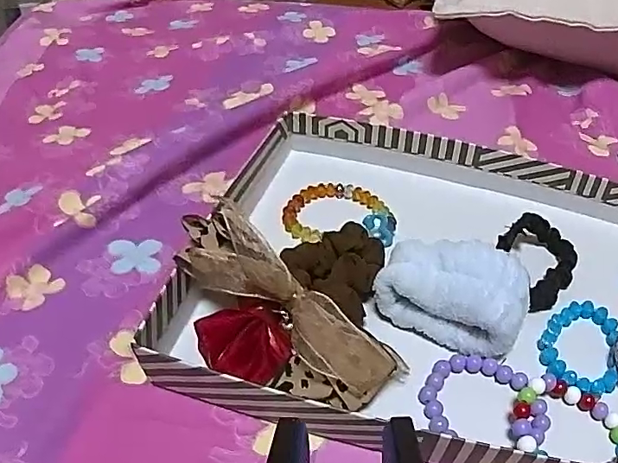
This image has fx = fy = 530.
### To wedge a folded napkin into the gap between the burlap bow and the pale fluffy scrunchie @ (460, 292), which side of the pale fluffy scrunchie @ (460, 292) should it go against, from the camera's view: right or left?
left

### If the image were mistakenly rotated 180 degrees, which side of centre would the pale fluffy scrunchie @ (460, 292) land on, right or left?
left

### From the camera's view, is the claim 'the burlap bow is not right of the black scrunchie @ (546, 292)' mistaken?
no

